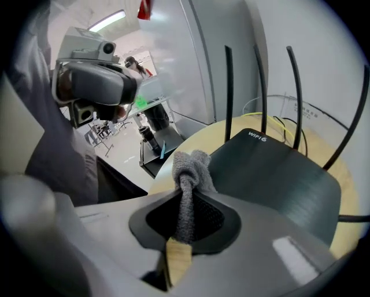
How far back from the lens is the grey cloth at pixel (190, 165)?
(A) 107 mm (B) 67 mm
(A)
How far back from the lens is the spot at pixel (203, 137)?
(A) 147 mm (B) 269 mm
(B)
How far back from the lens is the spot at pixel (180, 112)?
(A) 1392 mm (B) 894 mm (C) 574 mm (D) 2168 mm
(C)
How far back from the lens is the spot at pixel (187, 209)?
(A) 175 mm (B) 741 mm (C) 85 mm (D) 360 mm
(C)
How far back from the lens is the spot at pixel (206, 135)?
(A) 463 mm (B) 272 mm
(B)
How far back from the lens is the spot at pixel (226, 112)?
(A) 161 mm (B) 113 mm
(A)
